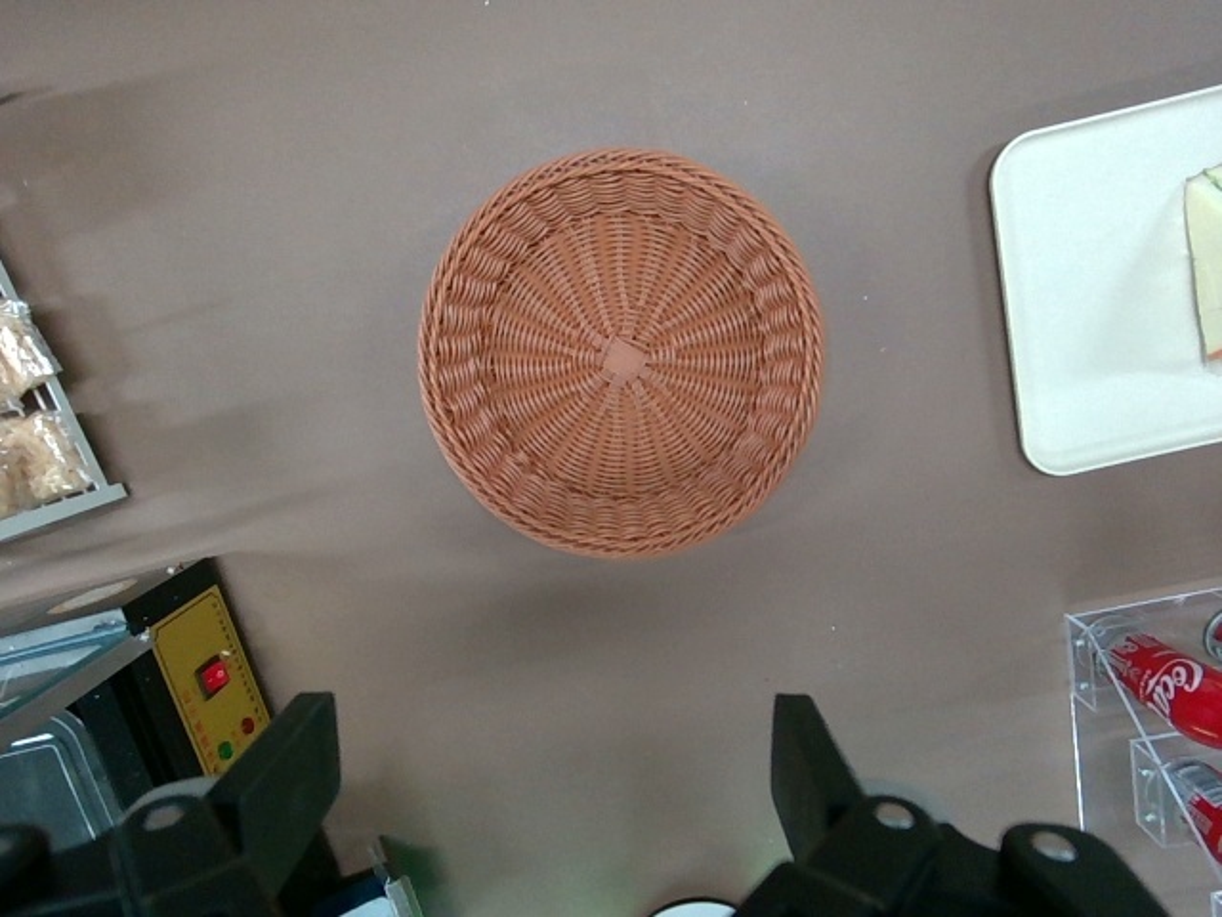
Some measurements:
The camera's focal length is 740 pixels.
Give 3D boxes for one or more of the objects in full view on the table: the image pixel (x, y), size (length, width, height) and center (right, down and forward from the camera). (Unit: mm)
1. round wicker basket: [621, 350]; [280, 279, 57]; [5, -74, 558] mm

